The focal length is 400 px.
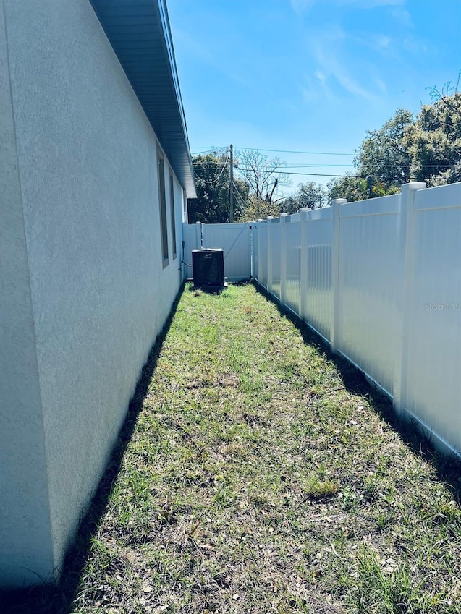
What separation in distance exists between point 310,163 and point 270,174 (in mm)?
4559

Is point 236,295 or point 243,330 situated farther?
point 236,295

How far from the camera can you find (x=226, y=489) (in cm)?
270

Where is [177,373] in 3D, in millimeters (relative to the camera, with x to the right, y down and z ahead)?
(-629, 793, 4747)

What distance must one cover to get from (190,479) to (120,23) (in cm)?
349

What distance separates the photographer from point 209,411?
12.6ft

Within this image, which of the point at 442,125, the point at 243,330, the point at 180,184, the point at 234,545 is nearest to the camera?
the point at 234,545

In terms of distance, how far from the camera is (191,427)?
3511 millimetres

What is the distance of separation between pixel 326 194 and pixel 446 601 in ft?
145

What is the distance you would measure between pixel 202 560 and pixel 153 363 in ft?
10.4

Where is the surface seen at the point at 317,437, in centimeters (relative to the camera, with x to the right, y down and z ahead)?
(72, 108, 331)

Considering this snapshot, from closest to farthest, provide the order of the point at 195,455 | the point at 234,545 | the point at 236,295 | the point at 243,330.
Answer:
the point at 234,545 → the point at 195,455 → the point at 243,330 → the point at 236,295

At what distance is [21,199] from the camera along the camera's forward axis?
162cm

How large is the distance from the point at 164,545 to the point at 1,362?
135 cm

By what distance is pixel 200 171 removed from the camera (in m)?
31.4

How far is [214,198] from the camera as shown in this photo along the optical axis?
30.8 m

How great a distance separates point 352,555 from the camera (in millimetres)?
2087

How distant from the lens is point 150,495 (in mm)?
2593

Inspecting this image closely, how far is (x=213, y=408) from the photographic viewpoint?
12.8 ft

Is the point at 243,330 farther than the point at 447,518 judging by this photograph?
Yes

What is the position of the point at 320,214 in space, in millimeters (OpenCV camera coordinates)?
(1270, -1300, 5593)

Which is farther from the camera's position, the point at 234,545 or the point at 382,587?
the point at 234,545

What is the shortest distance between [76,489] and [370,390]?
2955 millimetres
